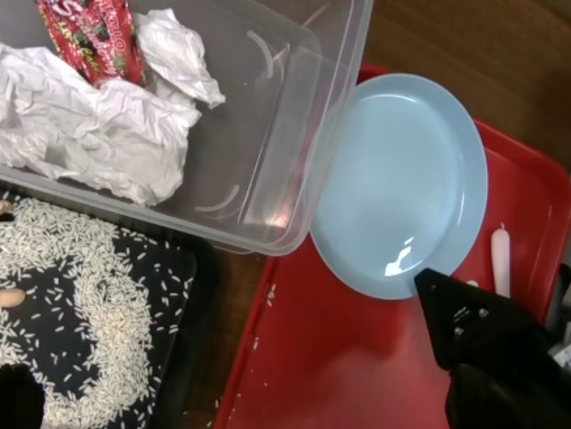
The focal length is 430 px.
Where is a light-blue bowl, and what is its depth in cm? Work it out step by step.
Pixel: (405, 194)
Edge pixels: (375, 297), (438, 85)
Size in pixels = √((438 − 375)² + (297 − 85)²) = 221 px
Physical size ≈ 18.9 cm
Distance from the camera = focal length × physical size / size in pixels = 430 × 18.9 / 221 = 36.8 cm
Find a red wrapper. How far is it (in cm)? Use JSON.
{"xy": [89, 24], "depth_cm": 26.9}
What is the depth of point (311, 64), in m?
0.336
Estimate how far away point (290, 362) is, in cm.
35.4
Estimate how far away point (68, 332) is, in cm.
30.1
